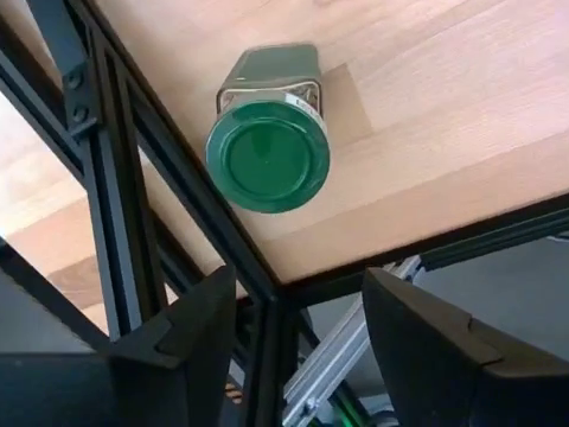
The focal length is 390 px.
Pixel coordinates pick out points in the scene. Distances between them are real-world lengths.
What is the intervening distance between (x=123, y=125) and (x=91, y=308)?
0.799ft

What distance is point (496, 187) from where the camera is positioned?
26.6cm

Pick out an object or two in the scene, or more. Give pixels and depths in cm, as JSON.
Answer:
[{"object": "green-lidded jar", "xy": [267, 150], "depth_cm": 13.3}]

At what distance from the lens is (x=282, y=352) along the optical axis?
26.7 cm

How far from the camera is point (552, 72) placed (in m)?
0.223

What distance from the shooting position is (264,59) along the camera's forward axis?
0.186 meters

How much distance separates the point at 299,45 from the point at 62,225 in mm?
233

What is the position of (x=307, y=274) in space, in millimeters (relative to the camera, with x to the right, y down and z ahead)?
(18, 50, 318)

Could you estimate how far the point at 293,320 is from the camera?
0.985 ft

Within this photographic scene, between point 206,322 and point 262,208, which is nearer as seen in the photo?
point 206,322

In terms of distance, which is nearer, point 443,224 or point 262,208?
point 262,208

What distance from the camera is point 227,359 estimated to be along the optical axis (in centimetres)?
8.9

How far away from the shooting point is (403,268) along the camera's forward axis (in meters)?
0.288

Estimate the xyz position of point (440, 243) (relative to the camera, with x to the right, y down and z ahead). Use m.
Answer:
(0.112, 0.022, 0.286)

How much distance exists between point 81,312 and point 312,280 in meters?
0.234

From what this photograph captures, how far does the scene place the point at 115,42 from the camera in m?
0.212

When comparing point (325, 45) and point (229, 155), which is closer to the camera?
point (229, 155)

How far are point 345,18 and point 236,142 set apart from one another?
0.404 feet
